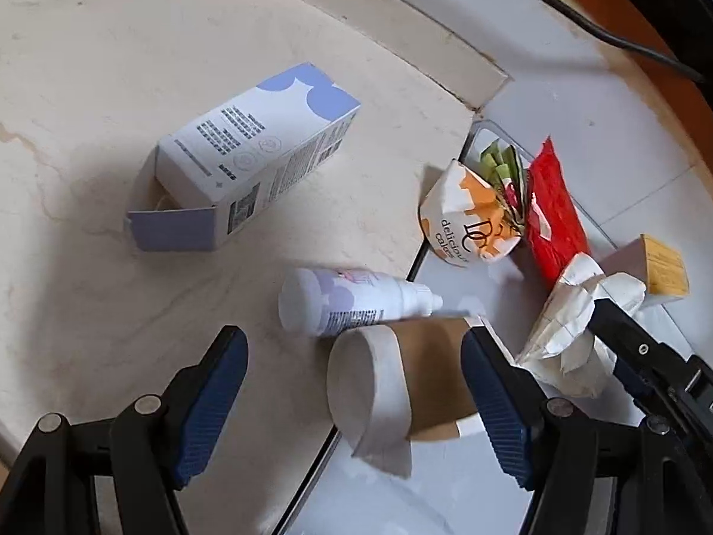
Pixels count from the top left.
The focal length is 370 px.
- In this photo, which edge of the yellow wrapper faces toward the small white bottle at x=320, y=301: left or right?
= left
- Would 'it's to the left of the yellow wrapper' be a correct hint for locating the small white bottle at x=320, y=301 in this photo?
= yes
